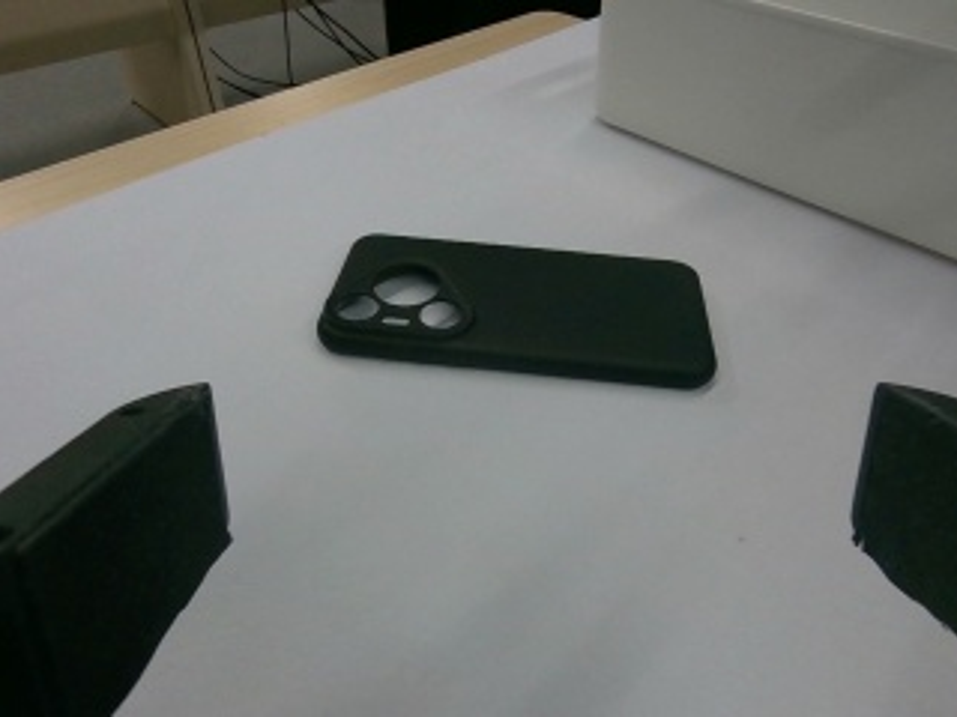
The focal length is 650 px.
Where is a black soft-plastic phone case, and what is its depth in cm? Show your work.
Pixel: (572, 315)
Edge pixels: (333, 290), (705, 327)
Size in the image = √((705 - 333)² + (327 - 290)²) = 374 px
Physical size ≈ 16.4 cm
Depth = focal length · physical size / size in the image = 650 · 16.4 / 374 = 28.5 cm
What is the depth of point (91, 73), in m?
1.940
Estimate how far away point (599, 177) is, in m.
0.388
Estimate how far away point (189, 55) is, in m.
1.495
